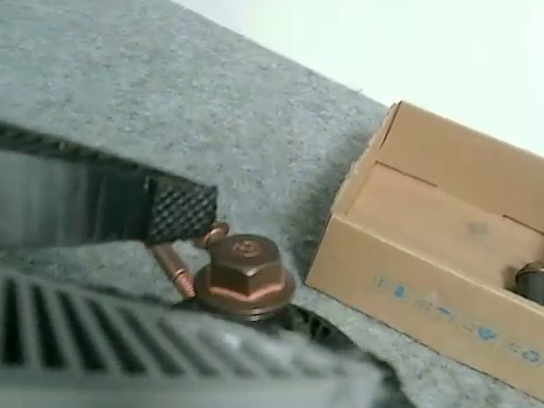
- farther one between point [97, 247] and point [222, 287]: Point [97, 247]
- depth reading for point [350, 47]: 47 cm
- point [257, 256] to point [287, 97] dist: 36 cm
